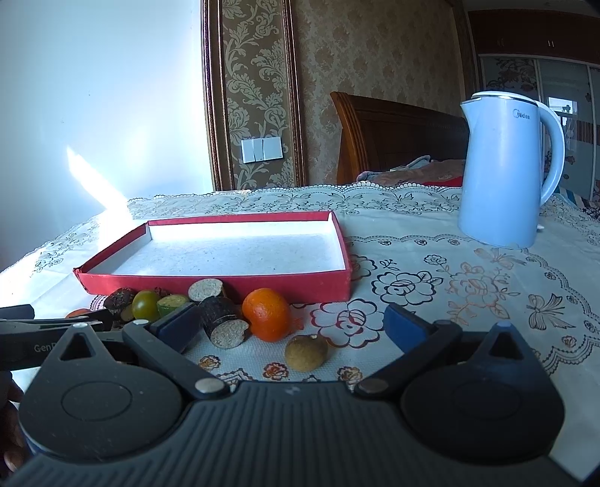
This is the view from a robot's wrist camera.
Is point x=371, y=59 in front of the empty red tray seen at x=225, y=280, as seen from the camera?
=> Nope.
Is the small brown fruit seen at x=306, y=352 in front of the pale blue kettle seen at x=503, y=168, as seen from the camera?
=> Yep.
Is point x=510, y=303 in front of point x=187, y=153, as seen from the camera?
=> Yep.
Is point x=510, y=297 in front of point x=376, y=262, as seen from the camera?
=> Yep.
